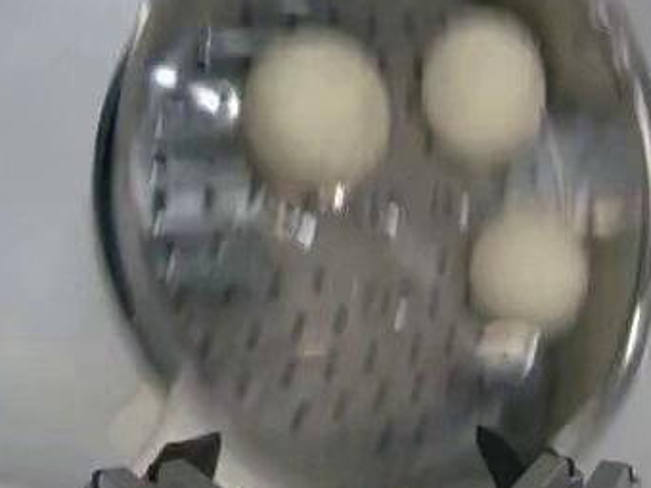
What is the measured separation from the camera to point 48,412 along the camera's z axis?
404 mm

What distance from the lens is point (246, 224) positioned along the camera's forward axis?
1.046ft

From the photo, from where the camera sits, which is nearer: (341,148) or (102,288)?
(341,148)

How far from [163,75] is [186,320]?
117mm

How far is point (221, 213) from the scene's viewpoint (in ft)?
1.029

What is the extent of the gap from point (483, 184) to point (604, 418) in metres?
0.150

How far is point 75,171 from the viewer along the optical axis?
0.428 meters

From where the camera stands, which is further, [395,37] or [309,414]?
[395,37]

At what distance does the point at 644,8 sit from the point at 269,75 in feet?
1.769

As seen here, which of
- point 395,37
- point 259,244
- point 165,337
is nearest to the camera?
point 165,337

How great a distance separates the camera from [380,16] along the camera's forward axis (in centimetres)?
36.7

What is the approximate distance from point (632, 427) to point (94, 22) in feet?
1.736

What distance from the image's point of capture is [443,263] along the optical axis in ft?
1.210

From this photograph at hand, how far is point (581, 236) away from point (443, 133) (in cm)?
11.0

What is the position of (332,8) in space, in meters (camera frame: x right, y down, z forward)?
(0.004, -0.127, 0.355)

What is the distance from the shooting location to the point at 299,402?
0.325 meters

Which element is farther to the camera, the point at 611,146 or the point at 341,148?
the point at 611,146

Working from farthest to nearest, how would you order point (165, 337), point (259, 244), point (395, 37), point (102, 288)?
point (102, 288)
point (395, 37)
point (259, 244)
point (165, 337)

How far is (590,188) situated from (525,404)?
0.450 feet

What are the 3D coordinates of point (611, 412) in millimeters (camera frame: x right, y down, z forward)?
(148, 87, 319)

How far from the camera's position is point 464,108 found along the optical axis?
35.0cm

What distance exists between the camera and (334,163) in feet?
0.991

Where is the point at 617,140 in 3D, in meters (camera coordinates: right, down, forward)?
(0.168, -0.059, 0.368)
